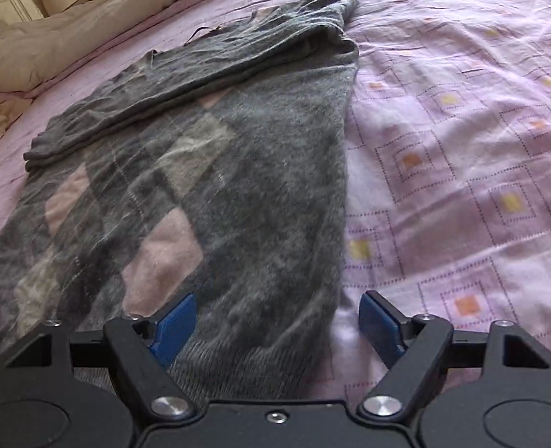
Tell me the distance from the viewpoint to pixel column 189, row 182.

about 236mm

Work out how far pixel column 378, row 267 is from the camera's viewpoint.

about 154mm

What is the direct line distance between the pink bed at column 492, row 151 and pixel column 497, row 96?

about 49mm

